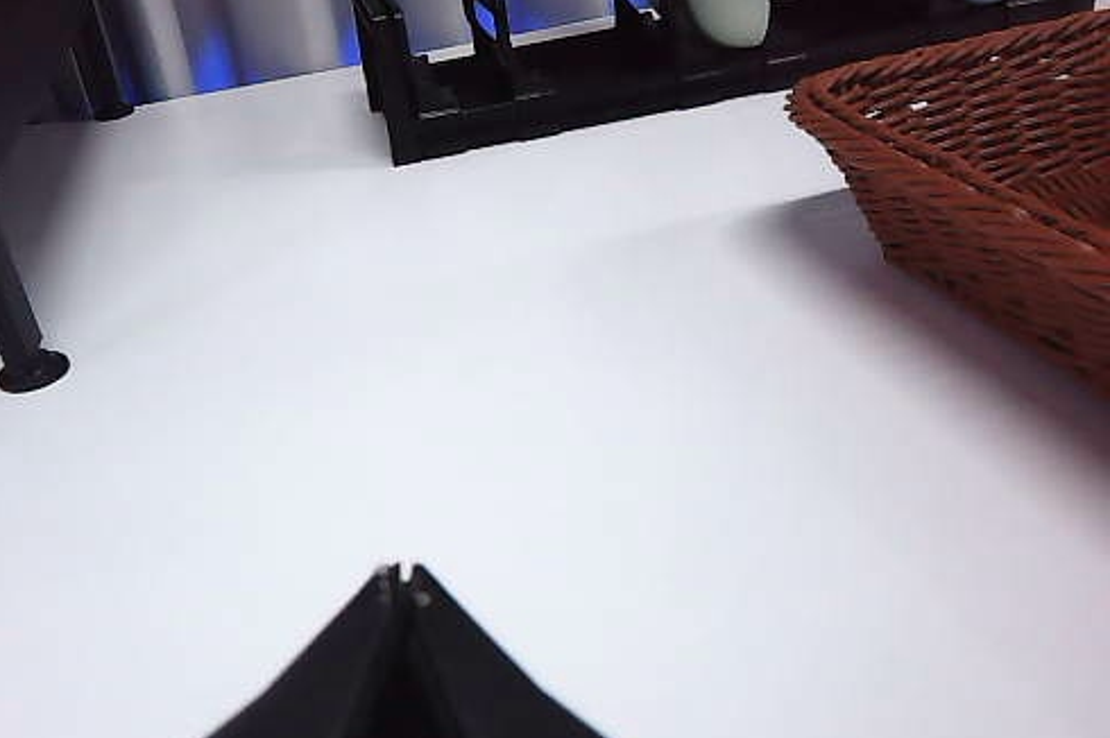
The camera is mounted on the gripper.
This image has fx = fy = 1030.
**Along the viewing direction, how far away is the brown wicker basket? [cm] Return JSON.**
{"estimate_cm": 29.4}

